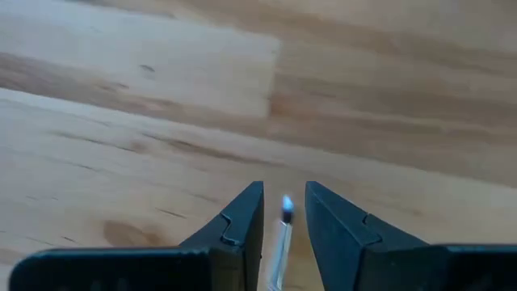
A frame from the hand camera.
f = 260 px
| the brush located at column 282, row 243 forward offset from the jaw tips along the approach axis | 0.007 meters |
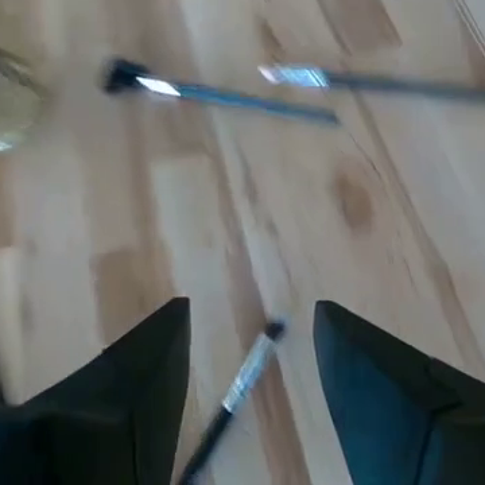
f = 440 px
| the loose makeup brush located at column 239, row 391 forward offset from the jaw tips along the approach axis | 0.083 meters |
